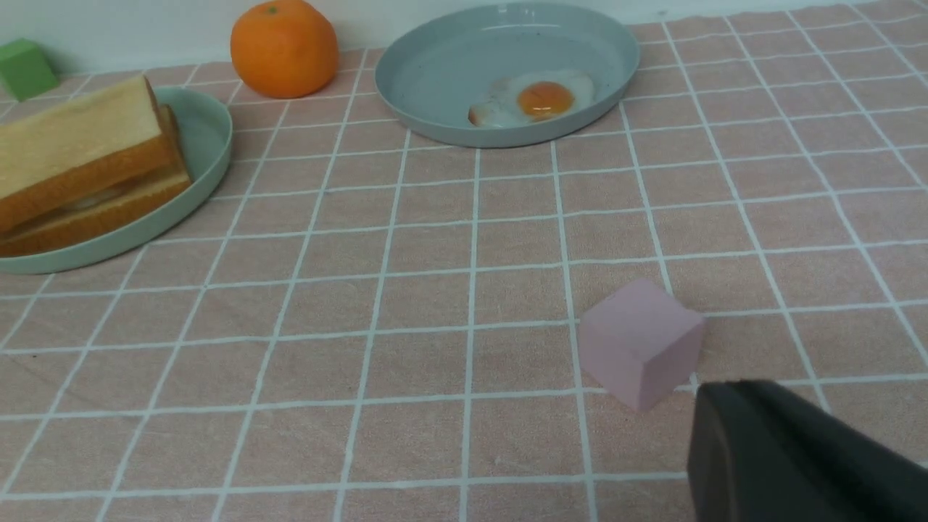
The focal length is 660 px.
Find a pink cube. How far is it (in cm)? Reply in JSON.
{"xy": [642, 341], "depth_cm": 25.3}
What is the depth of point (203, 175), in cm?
39.3
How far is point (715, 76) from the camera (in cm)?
45.4
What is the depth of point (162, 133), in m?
0.376
